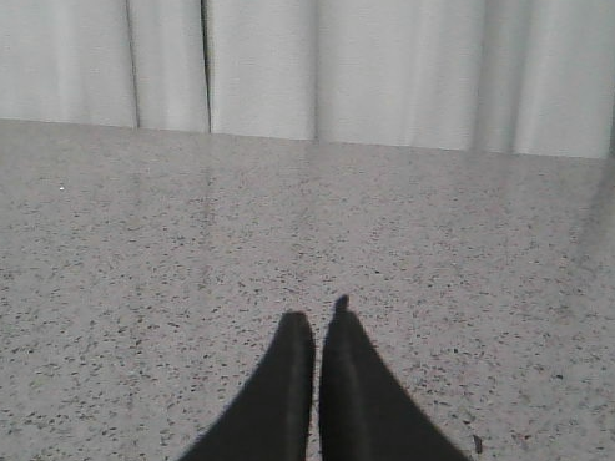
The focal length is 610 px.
Report the depth value at the spot at pixel column 580, row 339. Use inches.
Answer:
12.1
Report the depth value at the spot at pixel column 220, row 446. Use inches.
Answer:
2.9
Report the depth value at the spot at pixel column 499, row 14. Use inches.
Answer:
22.4
Report the depth value at the spot at pixel column 382, row 34. Use inches.
Answer:
22.9
